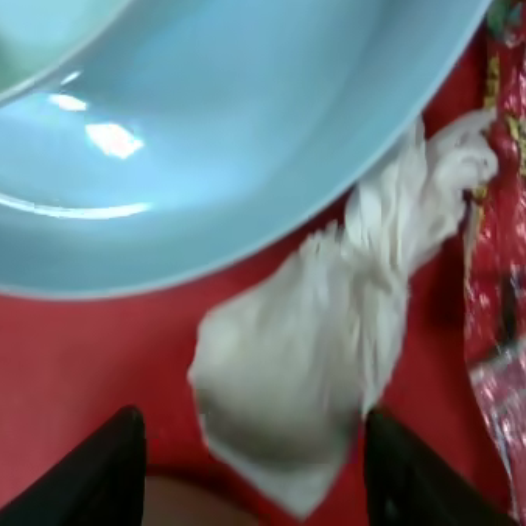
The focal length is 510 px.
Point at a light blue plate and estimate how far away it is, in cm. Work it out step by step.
Location: (114, 185)
Opposite edges: (124, 25), (210, 269)
Size in the image = sqrt((210 - 124)**2 + (269 - 25)**2) = 259 px
Actual size ~ 6.0 cm
Depth = focal length * actual size / size in the image = 510 * 6.0 / 259 = 11.8 cm
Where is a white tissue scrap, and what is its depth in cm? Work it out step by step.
Location: (301, 340)
Opposite edges: (232, 468), (419, 121)
Size in the image = sqrt((419 - 232)**2 + (468 - 121)**2) = 394 px
Actual size ~ 8.0 cm
Depth = focal length * actual size / size in the image = 510 * 8.0 / 394 = 10.4 cm
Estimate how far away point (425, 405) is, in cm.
12.2
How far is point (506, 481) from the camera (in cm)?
12.1
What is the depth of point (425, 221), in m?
0.102
